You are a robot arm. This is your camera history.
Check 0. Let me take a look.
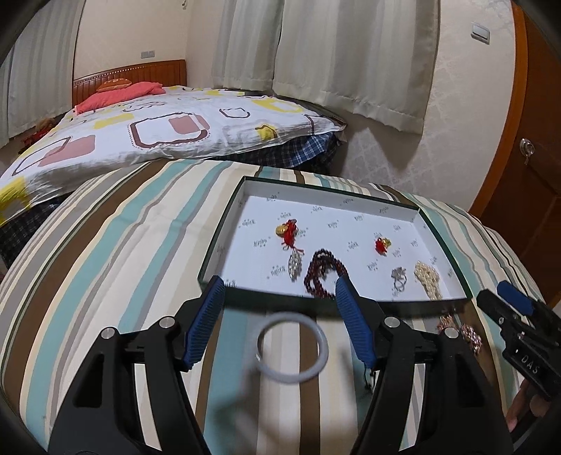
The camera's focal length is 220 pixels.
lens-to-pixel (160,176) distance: 383 mm
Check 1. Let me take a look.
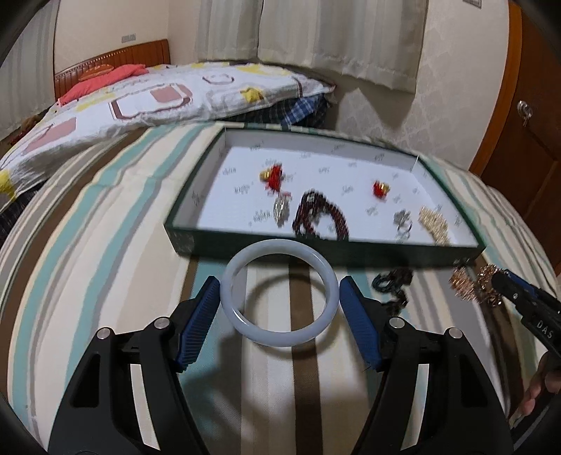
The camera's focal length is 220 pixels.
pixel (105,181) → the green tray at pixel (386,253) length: 359 mm
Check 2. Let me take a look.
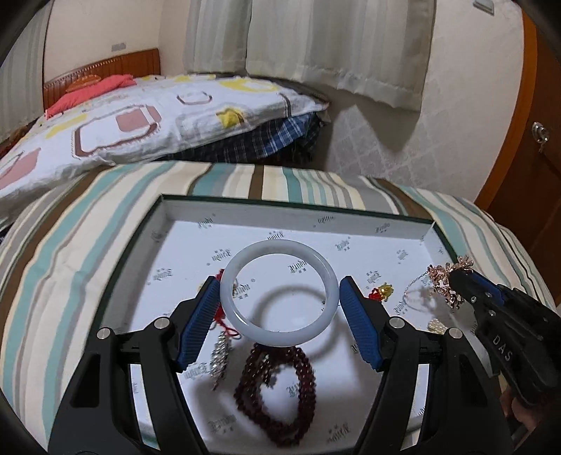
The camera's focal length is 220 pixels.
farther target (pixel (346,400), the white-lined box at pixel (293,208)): the white-lined box at pixel (293,208)
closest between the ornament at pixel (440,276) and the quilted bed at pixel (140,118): the ornament
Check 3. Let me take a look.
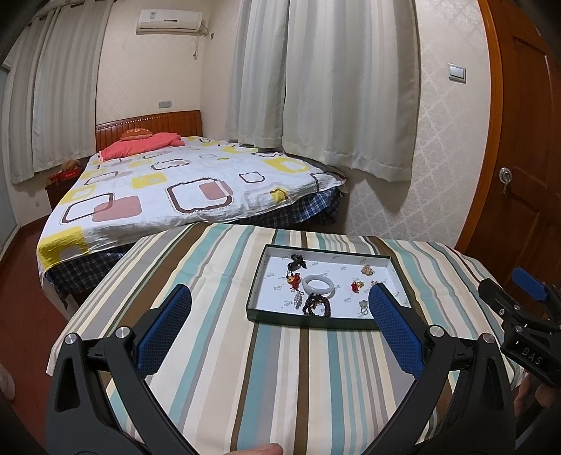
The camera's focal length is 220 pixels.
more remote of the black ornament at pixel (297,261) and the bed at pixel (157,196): the bed
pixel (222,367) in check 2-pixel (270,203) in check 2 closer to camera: pixel (222,367) in check 2
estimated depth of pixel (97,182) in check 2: 270 mm
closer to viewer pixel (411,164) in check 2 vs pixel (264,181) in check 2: pixel (264,181) in check 2
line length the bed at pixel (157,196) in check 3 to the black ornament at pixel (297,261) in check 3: 602 mm
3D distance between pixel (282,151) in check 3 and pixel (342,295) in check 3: 1280 mm
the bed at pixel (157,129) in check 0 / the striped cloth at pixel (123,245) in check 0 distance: 486 mm
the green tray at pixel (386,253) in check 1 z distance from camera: 164 mm
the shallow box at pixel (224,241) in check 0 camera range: 258 mm
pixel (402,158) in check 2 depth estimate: 718 mm
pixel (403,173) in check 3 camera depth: 887 mm
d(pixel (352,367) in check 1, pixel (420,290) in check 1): 103 mm
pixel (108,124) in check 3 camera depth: 1680 mm
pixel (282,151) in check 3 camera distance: 1506 mm
